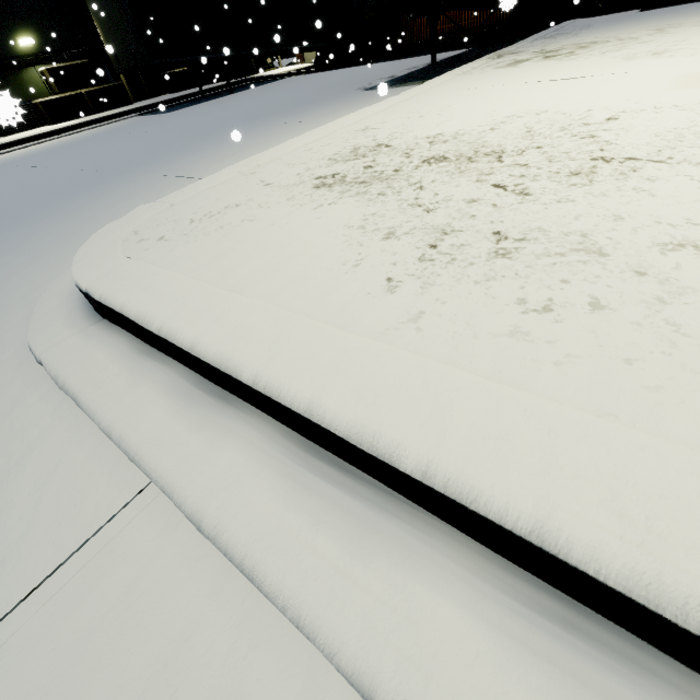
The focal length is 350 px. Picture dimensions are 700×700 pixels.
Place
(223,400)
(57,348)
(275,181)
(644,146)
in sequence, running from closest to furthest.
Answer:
(223,400), (57,348), (644,146), (275,181)

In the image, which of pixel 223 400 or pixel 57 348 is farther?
pixel 57 348

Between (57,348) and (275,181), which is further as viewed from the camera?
(275,181)

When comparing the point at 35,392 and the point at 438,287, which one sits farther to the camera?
the point at 35,392

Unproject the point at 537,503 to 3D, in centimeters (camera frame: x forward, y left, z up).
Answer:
(74, -40, -33)

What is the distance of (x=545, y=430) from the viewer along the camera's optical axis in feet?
2.81

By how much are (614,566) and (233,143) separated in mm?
7378

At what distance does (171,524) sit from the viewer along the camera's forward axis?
115cm

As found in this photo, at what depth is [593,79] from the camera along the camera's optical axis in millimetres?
3887

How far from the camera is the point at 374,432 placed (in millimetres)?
933

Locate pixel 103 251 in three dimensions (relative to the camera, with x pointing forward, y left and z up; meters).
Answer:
(2.38, 1.68, 0.67)

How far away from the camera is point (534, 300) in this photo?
1.29m

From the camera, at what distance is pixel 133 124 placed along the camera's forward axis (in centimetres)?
1254

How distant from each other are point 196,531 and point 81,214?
4.79 metres

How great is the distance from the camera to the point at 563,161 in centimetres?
223

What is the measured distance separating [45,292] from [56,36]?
22.3m

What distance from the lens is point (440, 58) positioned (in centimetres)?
1162

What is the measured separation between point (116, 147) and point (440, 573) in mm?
11291

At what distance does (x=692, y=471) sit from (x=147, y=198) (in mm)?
5336

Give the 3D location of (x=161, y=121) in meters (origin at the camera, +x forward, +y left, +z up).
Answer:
(11.48, 6.19, 7.48)

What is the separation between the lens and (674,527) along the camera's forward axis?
0.67m

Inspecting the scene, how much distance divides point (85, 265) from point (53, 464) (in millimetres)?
1376

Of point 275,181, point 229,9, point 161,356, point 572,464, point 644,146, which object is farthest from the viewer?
point 229,9
